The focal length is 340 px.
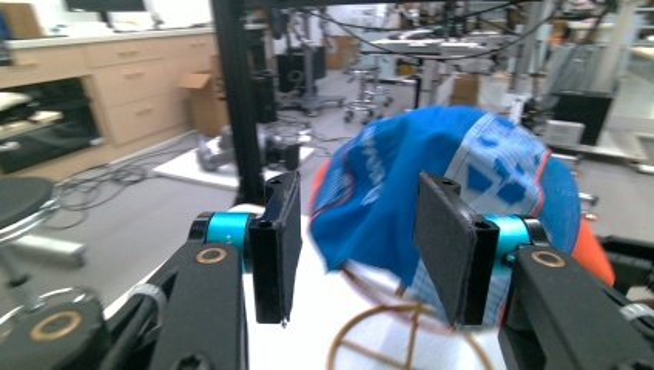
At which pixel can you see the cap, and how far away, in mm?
(409,153), 179 mm

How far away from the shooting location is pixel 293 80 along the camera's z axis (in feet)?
12.06

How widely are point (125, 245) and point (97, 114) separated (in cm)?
127.6

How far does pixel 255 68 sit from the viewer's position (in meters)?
3.24

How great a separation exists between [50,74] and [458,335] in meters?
2.61

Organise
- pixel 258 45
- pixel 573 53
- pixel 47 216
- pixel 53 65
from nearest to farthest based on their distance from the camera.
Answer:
1. pixel 47 216
2. pixel 53 65
3. pixel 573 53
4. pixel 258 45

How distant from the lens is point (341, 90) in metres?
3.92

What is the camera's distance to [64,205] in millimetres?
1889

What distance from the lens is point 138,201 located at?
191.4 centimetres

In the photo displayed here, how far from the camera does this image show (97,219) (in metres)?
1.75

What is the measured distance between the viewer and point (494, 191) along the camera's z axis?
0.556ft

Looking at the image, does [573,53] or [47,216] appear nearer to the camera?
[47,216]

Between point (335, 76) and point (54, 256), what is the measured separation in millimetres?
3943

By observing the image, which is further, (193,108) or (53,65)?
(193,108)

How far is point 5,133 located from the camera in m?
1.08

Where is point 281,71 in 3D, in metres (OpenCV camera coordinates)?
(-0.503, -1.248, 3.685)

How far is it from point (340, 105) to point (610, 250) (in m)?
3.48

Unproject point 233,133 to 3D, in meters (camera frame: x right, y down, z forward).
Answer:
(-0.351, -0.194, 1.257)

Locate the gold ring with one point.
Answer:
(370, 324)
